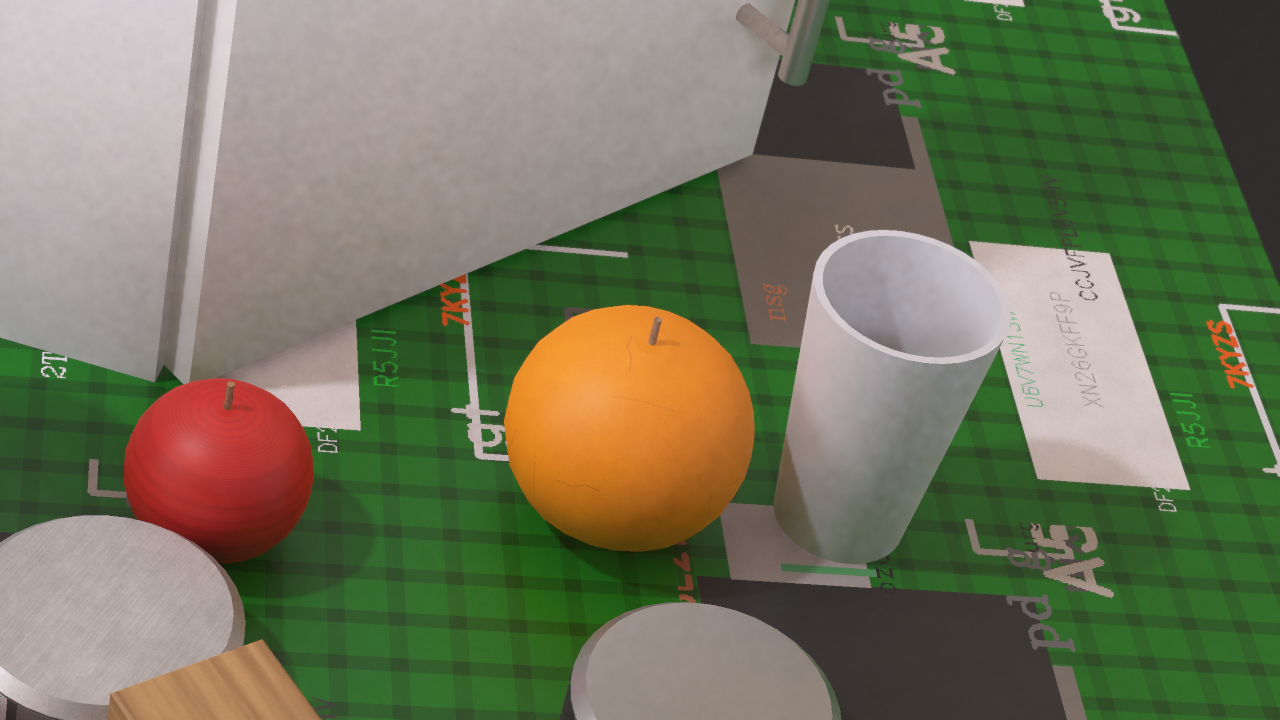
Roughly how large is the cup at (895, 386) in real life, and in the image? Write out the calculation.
Real size ~ 11.4 cm
Edge pixels: (865, 562), (922, 236)
Apparent size = sqrt((922 - 865)**2 + (562 - 236)**2) = 331 px
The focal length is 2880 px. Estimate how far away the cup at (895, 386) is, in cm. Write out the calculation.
Depth = focal length * real size / apparent size = 2880 * 11.4 / 331 = 99.2 cm
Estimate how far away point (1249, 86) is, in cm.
243.9
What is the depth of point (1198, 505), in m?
1.04
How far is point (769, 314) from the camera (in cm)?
107.9
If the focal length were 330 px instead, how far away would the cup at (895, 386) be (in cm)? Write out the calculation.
Depth = focal length * real size / apparent size = 330 * 11.4 / 331 = 11.4 cm
